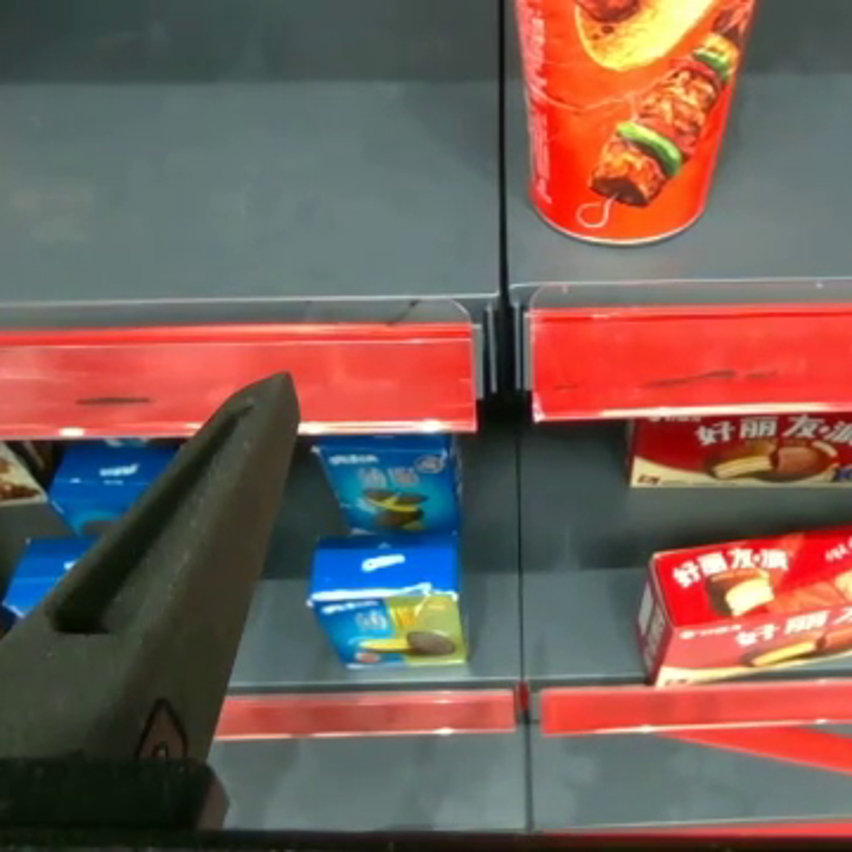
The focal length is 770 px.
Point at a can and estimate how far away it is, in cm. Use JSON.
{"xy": [633, 60], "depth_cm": 23.4}
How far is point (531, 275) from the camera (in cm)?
27.7
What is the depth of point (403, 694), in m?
0.595
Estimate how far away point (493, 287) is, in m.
0.272
